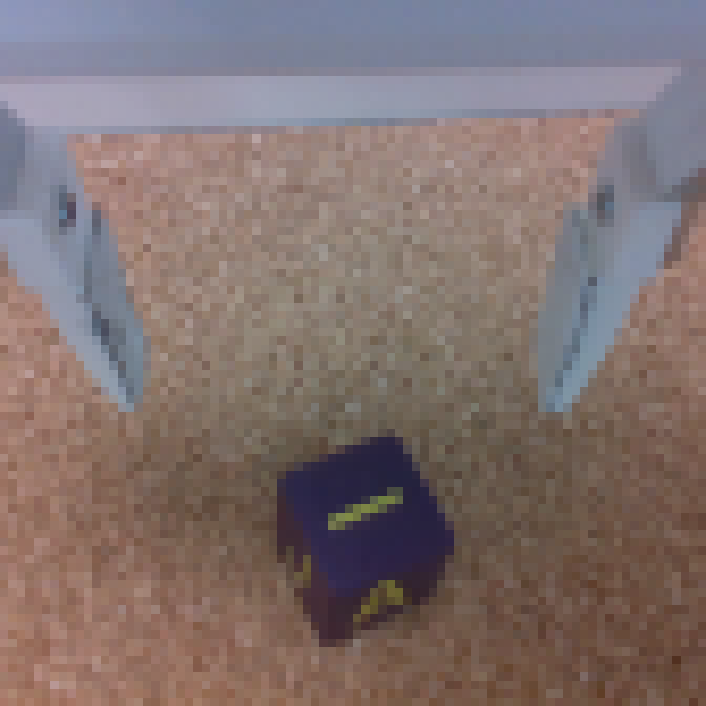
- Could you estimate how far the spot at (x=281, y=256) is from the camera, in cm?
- 31.3 cm
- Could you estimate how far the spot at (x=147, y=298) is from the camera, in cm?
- 29.7 cm
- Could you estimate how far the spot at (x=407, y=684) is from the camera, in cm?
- 23.0 cm
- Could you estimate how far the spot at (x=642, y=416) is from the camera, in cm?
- 28.8 cm
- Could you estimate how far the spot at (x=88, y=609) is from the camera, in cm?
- 23.4 cm
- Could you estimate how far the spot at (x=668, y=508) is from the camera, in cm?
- 26.9 cm
